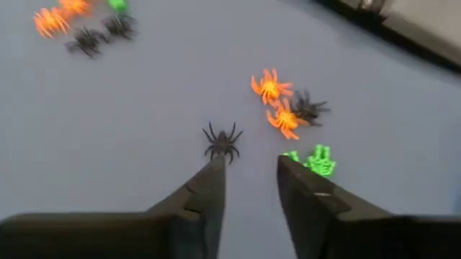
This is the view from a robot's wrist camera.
(1) left or right: the green trinket at <315, 160> position relative to gripper in the image?
Solution: Right
(2) The green trinket at <315, 160> stays put; if you carried the black spider at <221, 141> there, would you move it right or left across the image?
Solution: Right
